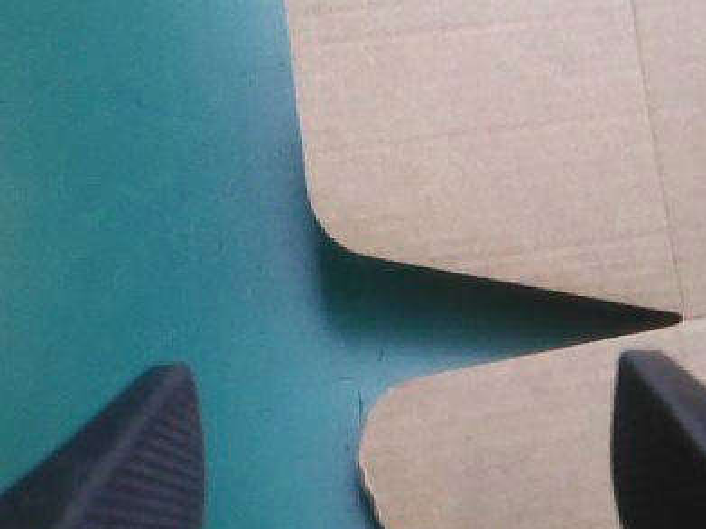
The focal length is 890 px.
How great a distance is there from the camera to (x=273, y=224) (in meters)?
0.286

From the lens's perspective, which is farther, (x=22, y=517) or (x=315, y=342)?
(x=315, y=342)

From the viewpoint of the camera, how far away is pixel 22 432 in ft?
0.866

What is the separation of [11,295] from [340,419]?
10.8 centimetres

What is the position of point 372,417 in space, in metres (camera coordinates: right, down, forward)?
(0.006, 0.042, 0.253)

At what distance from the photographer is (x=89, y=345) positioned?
273mm

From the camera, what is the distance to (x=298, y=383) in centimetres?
26.6

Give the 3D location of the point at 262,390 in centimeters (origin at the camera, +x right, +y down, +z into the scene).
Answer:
(-2.6, 3.6, 26.5)

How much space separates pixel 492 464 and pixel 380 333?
0.166 feet

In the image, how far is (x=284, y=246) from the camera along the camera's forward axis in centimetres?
28.3

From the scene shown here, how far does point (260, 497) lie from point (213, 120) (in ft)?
0.410

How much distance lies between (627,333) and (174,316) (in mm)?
136

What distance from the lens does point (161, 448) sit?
10.5 centimetres

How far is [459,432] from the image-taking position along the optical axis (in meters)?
0.250

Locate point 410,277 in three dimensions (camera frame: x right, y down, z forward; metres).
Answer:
(0.018, 0.004, 0.276)

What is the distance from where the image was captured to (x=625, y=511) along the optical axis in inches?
4.58

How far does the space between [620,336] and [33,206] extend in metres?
0.188

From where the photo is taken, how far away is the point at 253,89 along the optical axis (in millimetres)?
307

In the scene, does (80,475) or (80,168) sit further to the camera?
(80,168)

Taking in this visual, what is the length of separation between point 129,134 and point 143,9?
2.09 inches

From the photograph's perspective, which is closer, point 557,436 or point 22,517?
point 22,517
